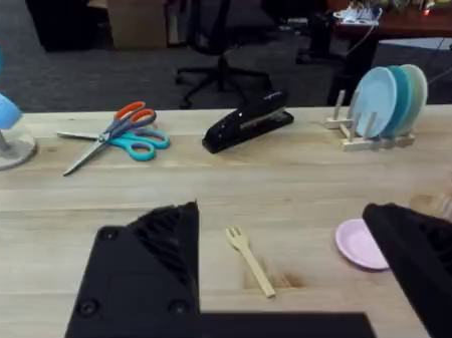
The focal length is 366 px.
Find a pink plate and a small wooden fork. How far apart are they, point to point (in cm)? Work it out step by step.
Pink plate: pixel (357, 244), depth ≈ 47.2 cm
Small wooden fork: pixel (251, 262), depth ≈ 45.6 cm
Difference in the image plane ≈ 14.1 cm
Depth difference = 47.2 - 45.6 = 1.6 cm
Total distance = √(difference in the image plane² + depth difference²) = √(14.1² + 1.6²) = 14.2 cm
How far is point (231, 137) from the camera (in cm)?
62.2
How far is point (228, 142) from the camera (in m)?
0.625
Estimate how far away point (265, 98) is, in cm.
63.8
